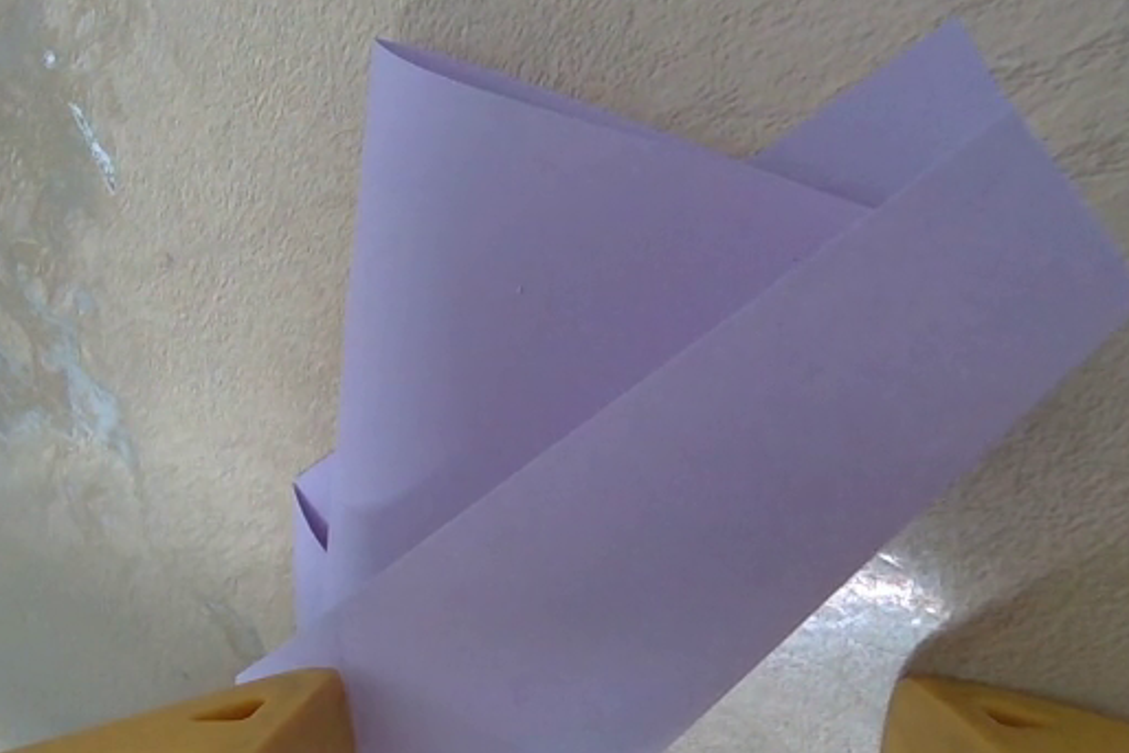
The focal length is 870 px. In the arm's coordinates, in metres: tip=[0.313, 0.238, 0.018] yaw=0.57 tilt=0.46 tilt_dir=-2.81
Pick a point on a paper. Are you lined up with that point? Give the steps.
Paper: at (662, 378)
Going straight down, the gripper lands at: (627, 708)
Gap right in the image ≈ 0.002 m
Gap up in the image ≈ 0.037 m
Image right, in the arm's axes = (cos(yaw), sin(yaw)) = (cos(0.57), sin(0.57)) = (0.842, 0.540)
Image up, in the arm's axes = (-sin(yaw), cos(yaw)) = (-0.540, 0.842)
Move = gap right × image right + gap up × image up = 0.002 × (0.842, 0.540) + 0.037 × (-0.540, 0.842) = (-0.018, 0.032) m
New position = tip + move = (0.313, 0.238) + (-0.018, 0.032) = (0.295, 0.270) m
Length of the move = √((-0.018)² + 0.032²) = 0.037 m
Lined up (within 0.02 m)? 0.037 ≥ 0.02, so no
